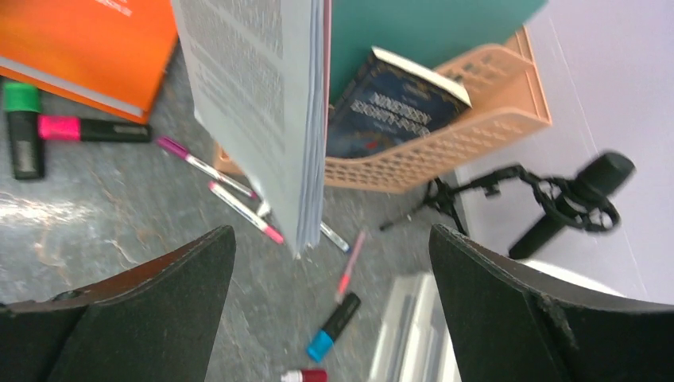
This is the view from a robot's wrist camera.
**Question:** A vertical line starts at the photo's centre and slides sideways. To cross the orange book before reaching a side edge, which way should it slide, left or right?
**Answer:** Left.

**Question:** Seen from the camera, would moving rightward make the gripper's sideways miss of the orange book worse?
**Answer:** Yes.

